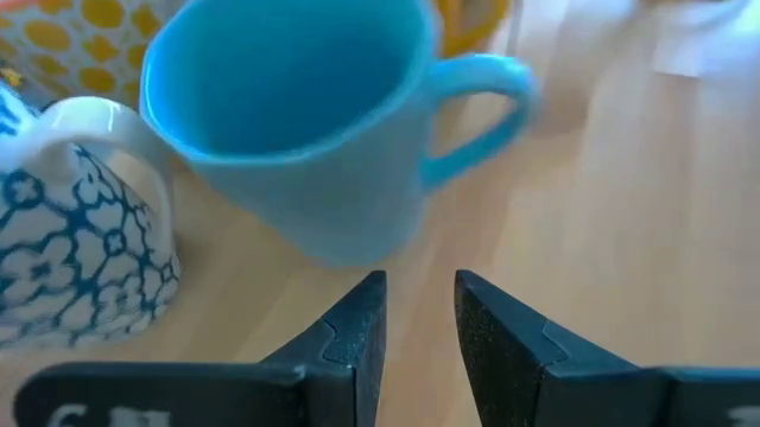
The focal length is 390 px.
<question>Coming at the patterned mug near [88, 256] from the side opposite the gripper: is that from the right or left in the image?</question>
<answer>left</answer>
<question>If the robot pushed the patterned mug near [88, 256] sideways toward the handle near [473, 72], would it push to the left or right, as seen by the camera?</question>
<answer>right</answer>
